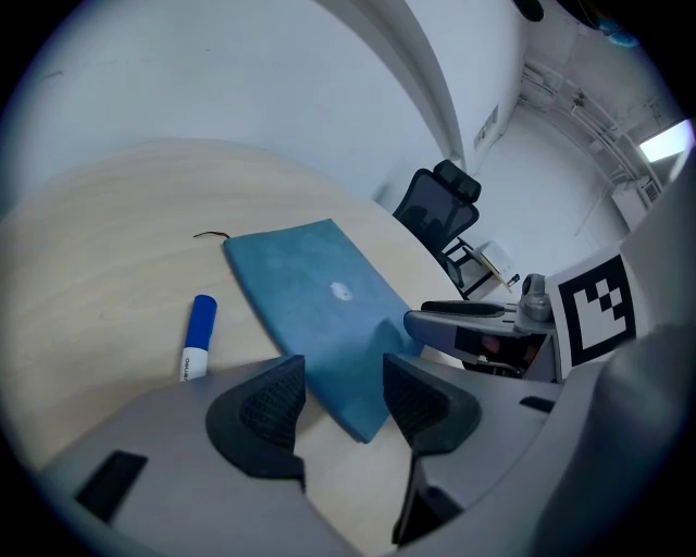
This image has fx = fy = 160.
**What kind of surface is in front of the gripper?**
It's a light wooden tabletop.

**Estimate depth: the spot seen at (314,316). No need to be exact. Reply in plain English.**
In this image, the depth of the spot seen at (314,316) is roughly 14 cm.

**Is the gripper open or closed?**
It's open.

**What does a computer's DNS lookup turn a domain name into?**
An IP address.

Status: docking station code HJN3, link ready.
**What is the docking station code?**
The docking station code is HJN3.

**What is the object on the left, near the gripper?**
It's a marker with a blue cap and a white body.

